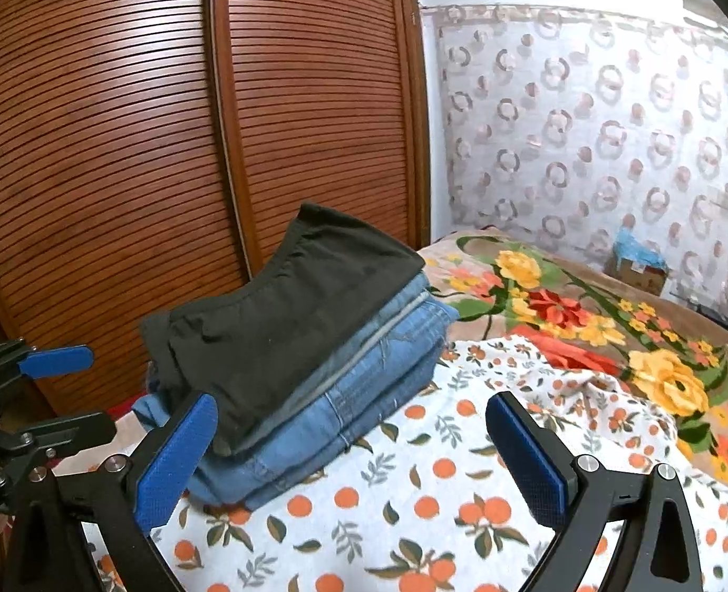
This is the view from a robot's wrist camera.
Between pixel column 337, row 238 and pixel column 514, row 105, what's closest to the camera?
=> pixel column 337, row 238
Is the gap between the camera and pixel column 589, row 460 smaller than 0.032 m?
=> No.
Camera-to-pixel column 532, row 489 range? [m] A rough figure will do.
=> 0.07
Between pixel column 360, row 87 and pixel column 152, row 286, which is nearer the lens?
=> pixel column 152, row 286
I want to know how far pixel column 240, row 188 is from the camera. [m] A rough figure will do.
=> 0.78
